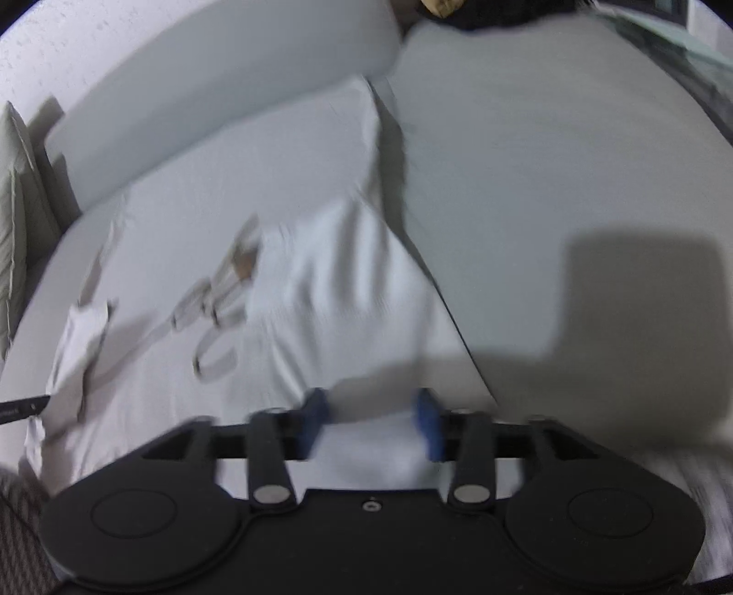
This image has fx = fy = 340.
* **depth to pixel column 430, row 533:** 47 mm
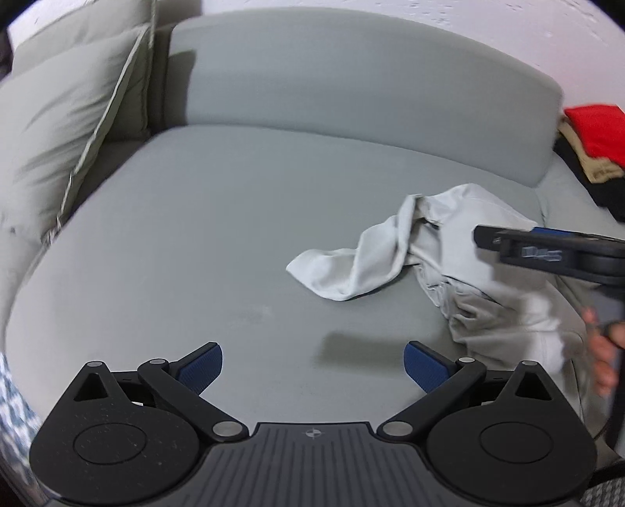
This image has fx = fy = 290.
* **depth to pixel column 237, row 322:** 275 mm
